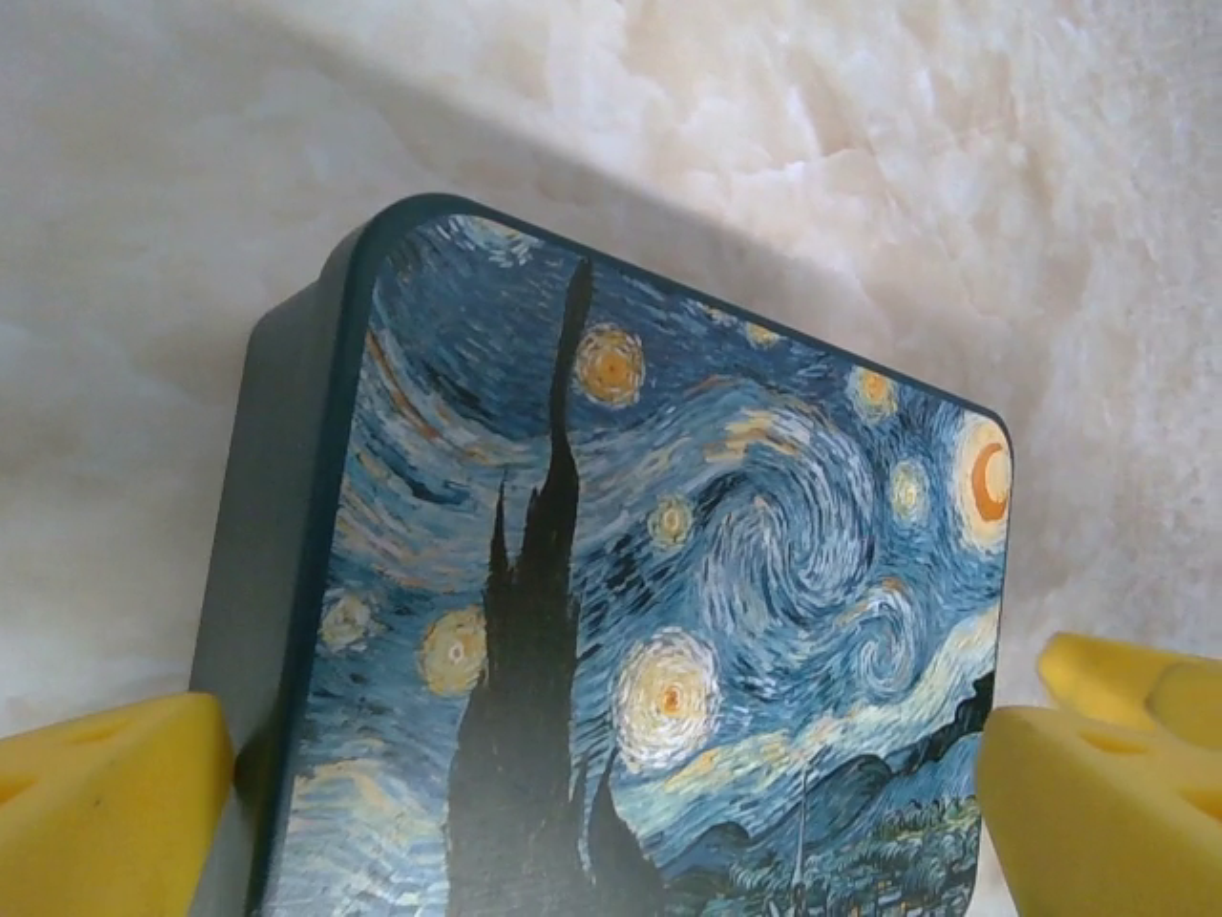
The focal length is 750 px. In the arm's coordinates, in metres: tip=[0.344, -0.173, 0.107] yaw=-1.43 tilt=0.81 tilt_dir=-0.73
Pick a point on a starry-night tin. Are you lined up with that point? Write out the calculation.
Starry-night tin: at (604, 581)
Going straight down, the gripper lands at: (524, 705)
Gap right in the picture ~ 0.013 m
Gap up in the picture ~ 0.016 m
Picture right, in the arm's axes = (cos(yaw), sin(yaw)) = (cos(-1.43), sin(-1.43)) = (0.140, -0.990)
Picture up, in the arm's axes = (-sin(yaw), cos(yaw)) = (0.990, 0.140)
Move = gap right * picture right + gap up * picture up = 0.013 * (0.140, -0.990) + 0.016 * (0.990, 0.140) = (0.018, -0.011) m
Goal = tip + move = (0.344, -0.173) + (0.018, -0.011) = (0.362, -0.184) m
Distance to move = sqrt(0.018**2 + (-0.011)**2) = 0.021 m
Lined up (within 0.02 m)? 0.021 >= 0.02, so no
